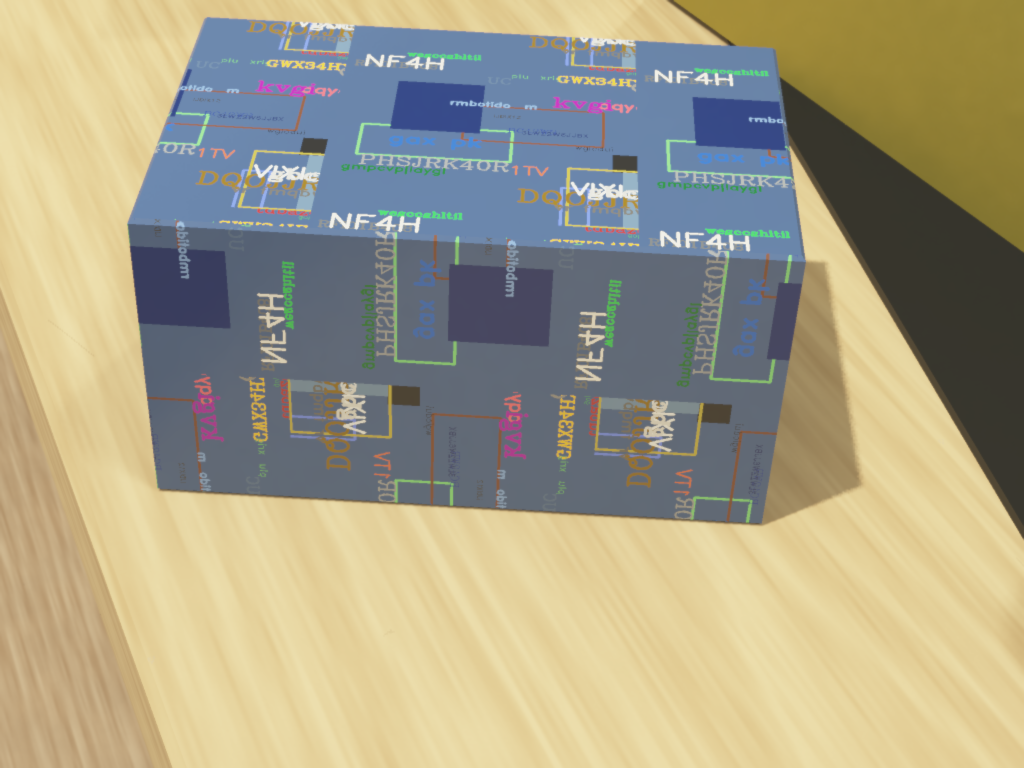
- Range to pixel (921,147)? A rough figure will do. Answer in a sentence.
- The z-distance from the camera to pixel (921,147) is 46 centimetres.
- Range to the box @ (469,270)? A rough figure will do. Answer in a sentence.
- The z-distance from the camera to the box @ (469,270) is 33 centimetres.
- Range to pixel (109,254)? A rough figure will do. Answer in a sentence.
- The z-distance from the camera to pixel (109,254) is 43 centimetres.
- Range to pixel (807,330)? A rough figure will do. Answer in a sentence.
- The z-distance from the camera to pixel (807,330) is 41 centimetres.
